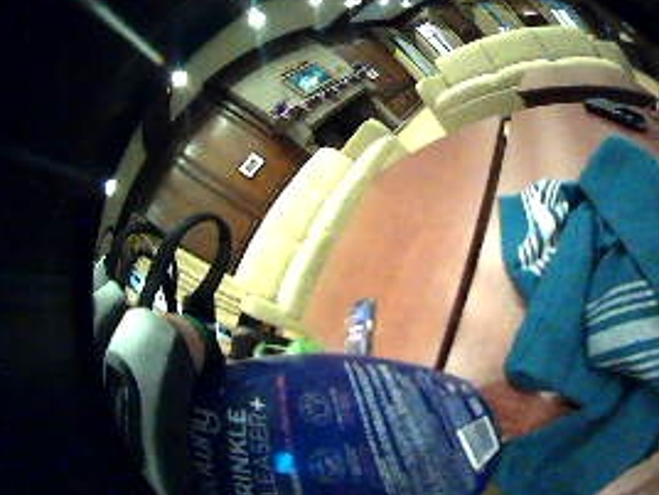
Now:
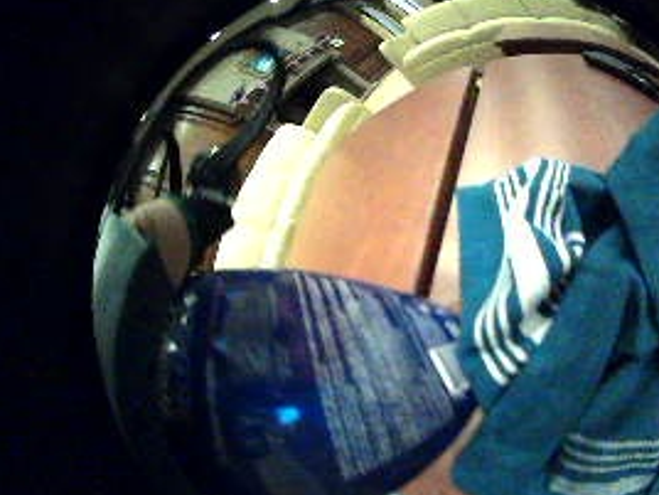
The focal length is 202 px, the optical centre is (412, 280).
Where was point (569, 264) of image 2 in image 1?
[563, 215]
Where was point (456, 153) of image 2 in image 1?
[493, 179]
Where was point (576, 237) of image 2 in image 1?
[565, 205]
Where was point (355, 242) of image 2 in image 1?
[411, 239]
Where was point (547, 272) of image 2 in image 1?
[554, 221]
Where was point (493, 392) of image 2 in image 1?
[535, 284]
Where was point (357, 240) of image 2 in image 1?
[414, 237]
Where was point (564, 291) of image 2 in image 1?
[563, 228]
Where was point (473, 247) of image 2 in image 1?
[510, 226]
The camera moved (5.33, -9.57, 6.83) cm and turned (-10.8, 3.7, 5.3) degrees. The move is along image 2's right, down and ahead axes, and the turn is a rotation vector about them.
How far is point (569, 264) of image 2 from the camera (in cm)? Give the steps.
Same point in image 1: (563, 215)
Lens distortion: too large to triangulate
Depth by eye: about 7.6 cm
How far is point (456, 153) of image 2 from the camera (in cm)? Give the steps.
Same point in image 1: (493, 179)
Lens distortion: too large to triangulate
Depth by eye: about 22.9 cm
